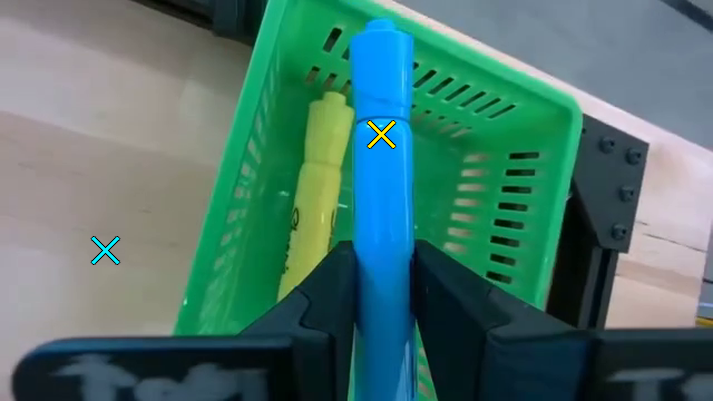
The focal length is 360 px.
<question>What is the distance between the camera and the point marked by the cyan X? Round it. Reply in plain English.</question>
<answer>The camera is 14 cm from the point marked by the cyan X.</answer>
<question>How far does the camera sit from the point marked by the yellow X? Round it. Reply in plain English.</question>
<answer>10 cm from the camera.</answer>
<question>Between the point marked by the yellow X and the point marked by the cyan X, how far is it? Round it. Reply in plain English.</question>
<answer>~11 cm</answer>
